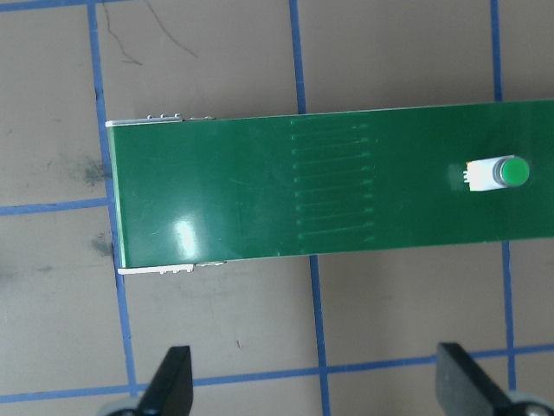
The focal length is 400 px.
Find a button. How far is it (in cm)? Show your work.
Pixel: (498, 172)
Opposite edges: (464, 178), (529, 168)
Span in the image = sqrt((529 - 464)^2 + (178 - 168)^2) = 66 px
Physical span: about 6.3 cm
Distance from the camera = focal length * physical span / span in the image = 400 * 6.3 / 66 = 38.2 cm
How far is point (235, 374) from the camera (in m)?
0.50
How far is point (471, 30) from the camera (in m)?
0.49
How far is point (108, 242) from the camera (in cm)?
49.2
